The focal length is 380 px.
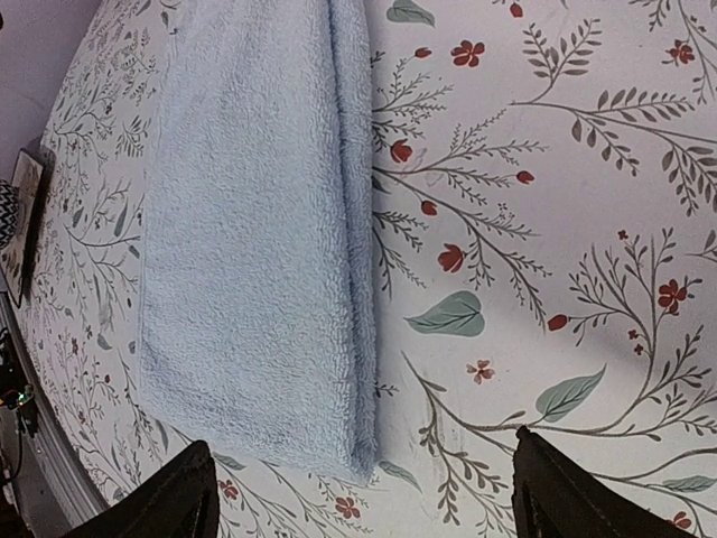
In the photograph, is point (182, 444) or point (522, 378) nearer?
point (522, 378)

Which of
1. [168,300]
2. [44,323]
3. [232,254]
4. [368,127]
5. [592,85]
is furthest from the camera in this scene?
[44,323]

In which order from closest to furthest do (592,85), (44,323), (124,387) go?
(592,85)
(124,387)
(44,323)

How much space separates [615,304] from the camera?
128 millimetres

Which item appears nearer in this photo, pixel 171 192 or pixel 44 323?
pixel 171 192

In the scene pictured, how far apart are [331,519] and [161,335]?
152 millimetres

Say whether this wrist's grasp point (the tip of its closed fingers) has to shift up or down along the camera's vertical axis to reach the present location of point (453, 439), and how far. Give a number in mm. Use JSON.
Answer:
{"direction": "down", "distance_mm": 24}

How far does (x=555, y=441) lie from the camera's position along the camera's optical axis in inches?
5.26

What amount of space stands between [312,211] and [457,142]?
7.4 cm

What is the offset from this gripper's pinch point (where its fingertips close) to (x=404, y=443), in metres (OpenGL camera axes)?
(0.019, -0.029, -0.069)

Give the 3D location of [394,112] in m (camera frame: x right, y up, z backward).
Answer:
(0.017, 0.075, -0.176)

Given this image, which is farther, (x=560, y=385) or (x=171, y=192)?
(x=171, y=192)

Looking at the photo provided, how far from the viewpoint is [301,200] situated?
0.593 ft

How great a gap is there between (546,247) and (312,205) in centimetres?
10.6

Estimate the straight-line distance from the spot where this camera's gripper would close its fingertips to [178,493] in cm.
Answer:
4.9

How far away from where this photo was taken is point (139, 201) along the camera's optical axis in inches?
10.55

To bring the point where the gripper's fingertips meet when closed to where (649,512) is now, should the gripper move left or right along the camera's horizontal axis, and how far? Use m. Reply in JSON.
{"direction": "right", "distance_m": 0.054}

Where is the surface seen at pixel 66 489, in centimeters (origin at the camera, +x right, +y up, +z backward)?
(-39.2, -29.7, -34.3)

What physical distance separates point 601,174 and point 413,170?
3.28 inches

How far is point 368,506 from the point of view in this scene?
16.7 centimetres

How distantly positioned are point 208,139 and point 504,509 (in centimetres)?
26.2

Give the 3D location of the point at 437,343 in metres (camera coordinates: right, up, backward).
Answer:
(0.033, -0.033, -0.160)

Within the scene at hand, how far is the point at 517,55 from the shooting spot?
150 mm

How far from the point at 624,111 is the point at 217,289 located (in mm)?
220

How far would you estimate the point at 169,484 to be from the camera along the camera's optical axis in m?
0.068

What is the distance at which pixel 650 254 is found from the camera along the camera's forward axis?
122mm

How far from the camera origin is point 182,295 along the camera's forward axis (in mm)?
212
